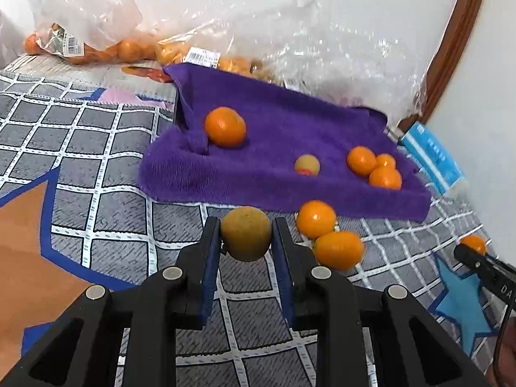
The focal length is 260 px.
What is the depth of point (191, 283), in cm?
7.3
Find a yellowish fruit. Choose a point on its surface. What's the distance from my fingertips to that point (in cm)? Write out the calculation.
Where the fingertips would meet: pixel (244, 226), depth ≈ 13.1 cm
Yellowish fruit: pixel (245, 233), depth ≈ 10.6 cm
Forward = object depth − fingertip depth = 10.6 − 13.1 = -2.5 cm
Right of the fingertips ≈ 0.1 cm
Down from the fingertips ≈ -0.3 cm
Straight-line distance = √(forward² + right² + down²) = √((-2.5)² + 0.1² + (-0.3)²) = 2.5 cm
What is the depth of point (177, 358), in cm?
9.5
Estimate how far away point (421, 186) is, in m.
0.291
